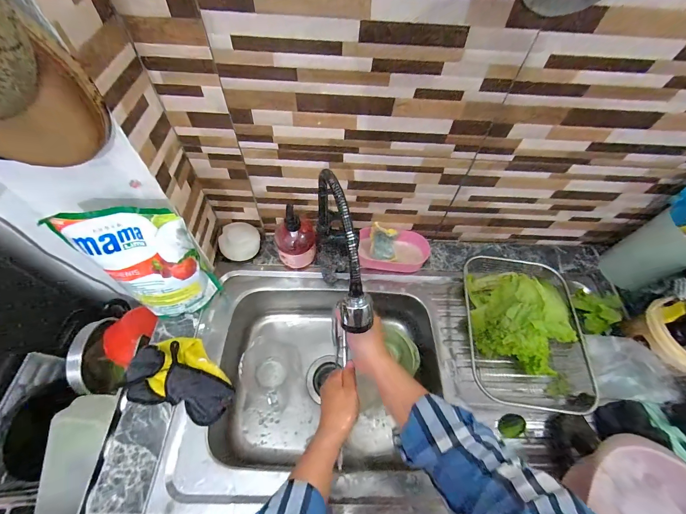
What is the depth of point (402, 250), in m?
0.652
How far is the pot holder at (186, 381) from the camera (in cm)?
53.7
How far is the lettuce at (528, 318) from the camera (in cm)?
56.8
